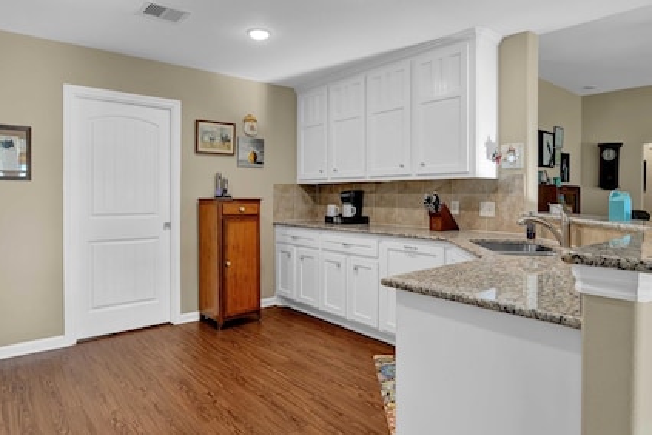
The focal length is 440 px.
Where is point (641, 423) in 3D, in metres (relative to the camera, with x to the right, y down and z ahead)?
(0.72, 0.47, 1.06)

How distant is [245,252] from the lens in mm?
4079

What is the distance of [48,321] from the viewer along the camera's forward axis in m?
3.37

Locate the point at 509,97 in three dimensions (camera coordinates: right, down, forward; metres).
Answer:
(1.37, -0.90, 3.37)

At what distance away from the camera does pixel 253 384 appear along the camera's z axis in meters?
2.80

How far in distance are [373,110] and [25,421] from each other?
131 inches

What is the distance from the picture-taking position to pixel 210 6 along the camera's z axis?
2.74 metres

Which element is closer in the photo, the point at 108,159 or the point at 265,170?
the point at 108,159

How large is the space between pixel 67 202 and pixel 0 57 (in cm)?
113

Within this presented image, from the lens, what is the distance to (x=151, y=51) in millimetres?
3575

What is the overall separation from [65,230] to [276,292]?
213 cm

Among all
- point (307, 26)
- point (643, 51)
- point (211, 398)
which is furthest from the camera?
point (643, 51)

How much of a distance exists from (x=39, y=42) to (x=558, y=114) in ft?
19.3

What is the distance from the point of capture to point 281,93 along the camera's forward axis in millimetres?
4756

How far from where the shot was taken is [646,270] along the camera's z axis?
0.93 meters

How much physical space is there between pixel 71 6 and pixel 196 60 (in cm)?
123

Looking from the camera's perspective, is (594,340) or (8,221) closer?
(594,340)

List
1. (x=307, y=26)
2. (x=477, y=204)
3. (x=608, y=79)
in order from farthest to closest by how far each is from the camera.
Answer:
(x=608, y=79) > (x=477, y=204) > (x=307, y=26)

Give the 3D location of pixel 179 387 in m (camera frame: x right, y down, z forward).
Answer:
(-0.91, 1.05, 2.73)

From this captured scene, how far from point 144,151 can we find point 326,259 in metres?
1.88

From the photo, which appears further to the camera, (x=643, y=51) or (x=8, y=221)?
(x=643, y=51)

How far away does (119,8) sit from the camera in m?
2.73

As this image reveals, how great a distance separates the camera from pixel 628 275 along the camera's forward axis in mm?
992
